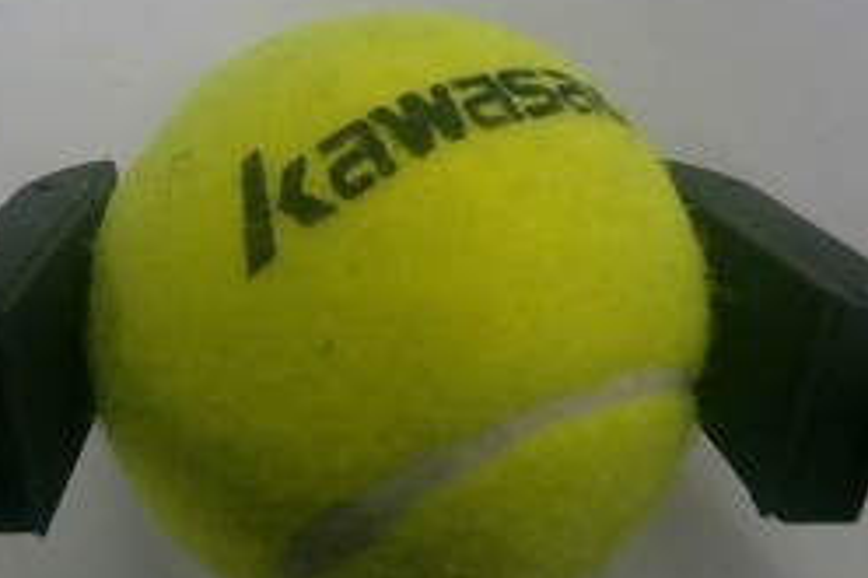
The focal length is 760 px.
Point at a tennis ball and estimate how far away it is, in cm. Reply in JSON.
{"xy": [400, 296], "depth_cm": 6.2}
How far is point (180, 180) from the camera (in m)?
0.07
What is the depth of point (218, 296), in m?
0.07
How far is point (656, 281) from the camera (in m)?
0.07
